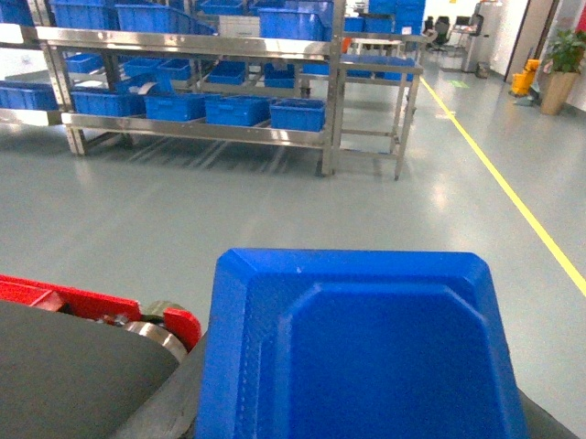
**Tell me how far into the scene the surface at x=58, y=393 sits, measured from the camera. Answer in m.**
I'd estimate 0.308 m.

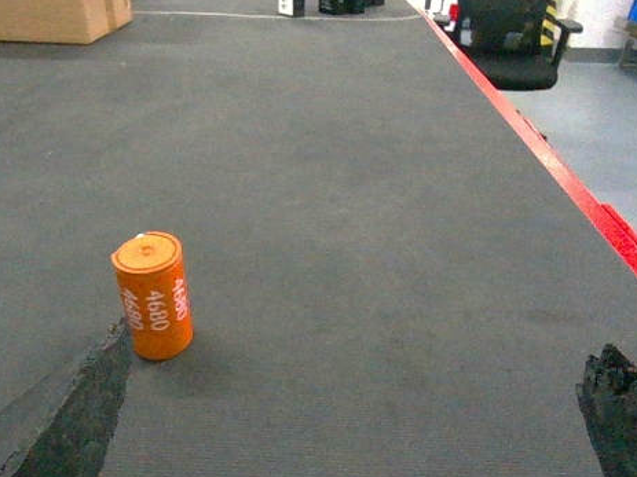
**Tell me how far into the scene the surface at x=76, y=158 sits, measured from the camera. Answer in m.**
I'd estimate 0.661 m.

